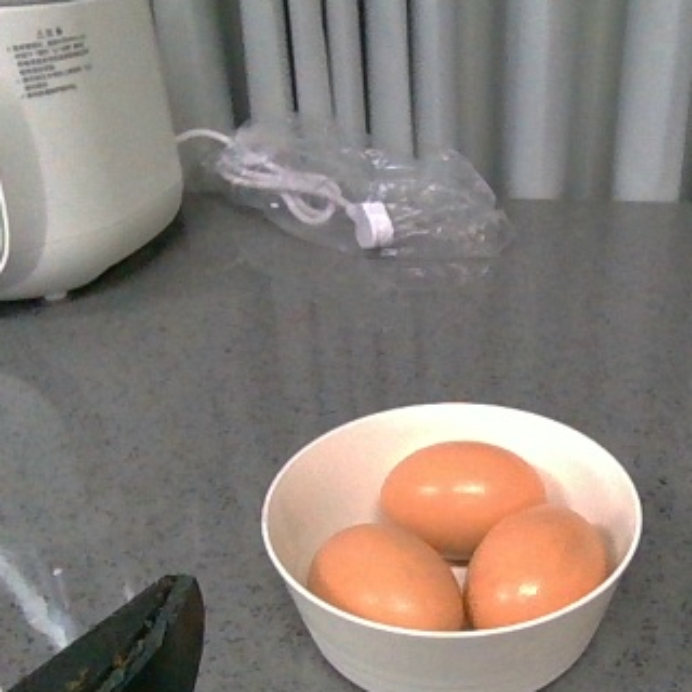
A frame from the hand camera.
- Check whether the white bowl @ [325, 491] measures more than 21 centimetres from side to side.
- No.
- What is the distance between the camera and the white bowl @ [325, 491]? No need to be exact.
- 30 centimetres.
